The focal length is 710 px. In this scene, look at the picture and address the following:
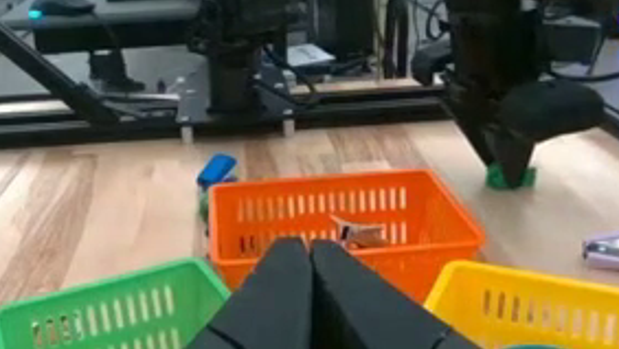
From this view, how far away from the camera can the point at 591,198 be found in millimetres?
580

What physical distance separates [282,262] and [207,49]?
2.132 feet

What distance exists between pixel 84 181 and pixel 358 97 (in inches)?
12.73

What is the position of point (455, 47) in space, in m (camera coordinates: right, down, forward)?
(0.111, -0.099, 0.561)

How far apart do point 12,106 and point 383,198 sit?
0.521m

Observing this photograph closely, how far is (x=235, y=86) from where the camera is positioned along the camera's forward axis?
736mm

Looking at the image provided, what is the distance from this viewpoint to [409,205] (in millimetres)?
496

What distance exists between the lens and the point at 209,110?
0.747 m

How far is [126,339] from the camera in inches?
14.70

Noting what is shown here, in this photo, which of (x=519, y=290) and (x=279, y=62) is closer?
(x=519, y=290)

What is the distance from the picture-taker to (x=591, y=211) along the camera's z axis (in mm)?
560

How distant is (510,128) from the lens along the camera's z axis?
1.708 ft

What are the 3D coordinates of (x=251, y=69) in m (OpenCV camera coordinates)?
(-0.062, -0.110, 0.736)

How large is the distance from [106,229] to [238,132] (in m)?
0.233

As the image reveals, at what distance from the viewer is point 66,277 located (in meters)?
0.482

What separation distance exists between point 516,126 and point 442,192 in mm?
91

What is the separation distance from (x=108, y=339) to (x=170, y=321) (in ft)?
0.111

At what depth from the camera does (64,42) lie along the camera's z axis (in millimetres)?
1079

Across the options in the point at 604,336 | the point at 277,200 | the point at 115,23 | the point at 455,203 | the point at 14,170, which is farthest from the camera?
the point at 115,23

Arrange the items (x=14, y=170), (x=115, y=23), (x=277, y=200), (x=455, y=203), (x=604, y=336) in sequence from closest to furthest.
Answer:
(x=604, y=336), (x=455, y=203), (x=277, y=200), (x=14, y=170), (x=115, y=23)

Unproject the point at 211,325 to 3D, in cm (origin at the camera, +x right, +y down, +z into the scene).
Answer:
(-1.0, 1.6, 7.5)

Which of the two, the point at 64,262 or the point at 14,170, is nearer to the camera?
the point at 64,262

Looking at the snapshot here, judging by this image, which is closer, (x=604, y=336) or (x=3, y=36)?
(x=604, y=336)
